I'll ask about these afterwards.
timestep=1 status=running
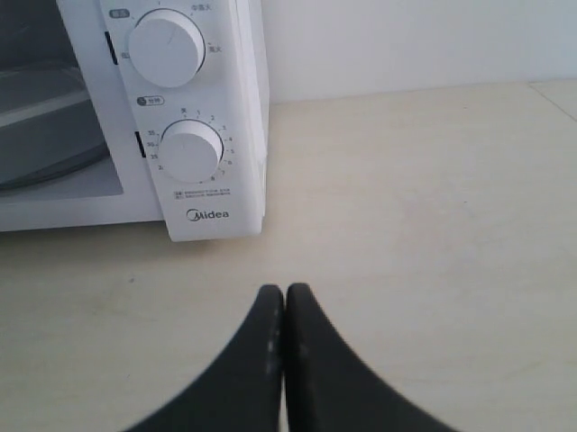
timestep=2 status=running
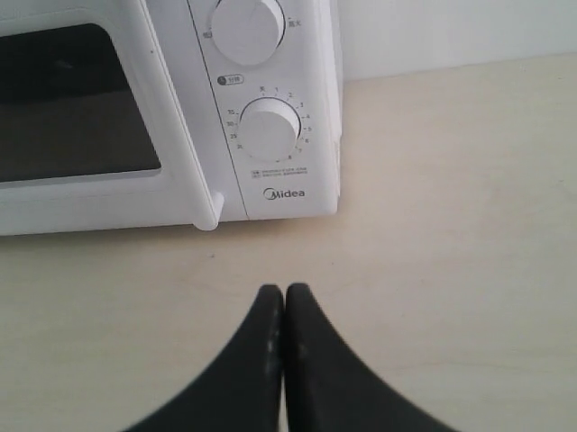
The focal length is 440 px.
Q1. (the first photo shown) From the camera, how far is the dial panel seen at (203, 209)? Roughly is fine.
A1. 37 centimeters

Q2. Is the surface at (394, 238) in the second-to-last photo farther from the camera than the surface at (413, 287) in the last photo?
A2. yes

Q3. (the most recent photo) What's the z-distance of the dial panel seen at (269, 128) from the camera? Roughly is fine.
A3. 32 centimeters

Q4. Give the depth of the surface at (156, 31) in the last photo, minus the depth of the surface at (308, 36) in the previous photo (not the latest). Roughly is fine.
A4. -31 centimeters

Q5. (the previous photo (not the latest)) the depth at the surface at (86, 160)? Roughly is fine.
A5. 45 centimeters

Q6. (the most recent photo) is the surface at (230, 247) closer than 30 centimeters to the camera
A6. no

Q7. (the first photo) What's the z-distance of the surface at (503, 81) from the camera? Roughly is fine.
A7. 66 centimeters

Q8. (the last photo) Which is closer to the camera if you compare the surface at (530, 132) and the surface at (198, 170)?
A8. the surface at (198, 170)

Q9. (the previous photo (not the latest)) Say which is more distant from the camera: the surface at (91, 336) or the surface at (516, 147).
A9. the surface at (516, 147)

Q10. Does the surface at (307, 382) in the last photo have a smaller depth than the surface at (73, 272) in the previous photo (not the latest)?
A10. yes

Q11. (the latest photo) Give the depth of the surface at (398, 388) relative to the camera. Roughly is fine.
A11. 27 centimeters

